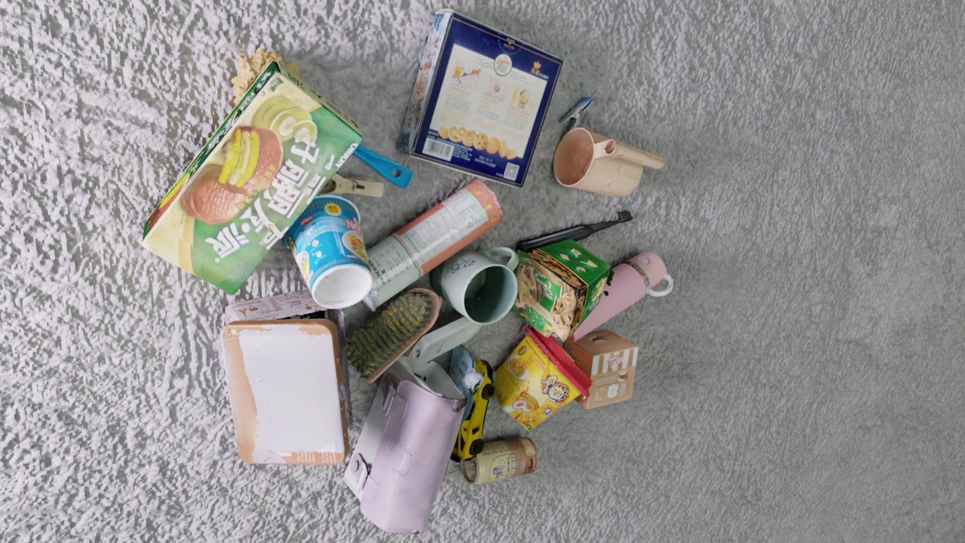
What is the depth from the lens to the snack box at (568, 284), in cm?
101.1
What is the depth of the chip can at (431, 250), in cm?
90.3
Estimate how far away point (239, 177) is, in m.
0.72
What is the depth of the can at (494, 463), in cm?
109.0
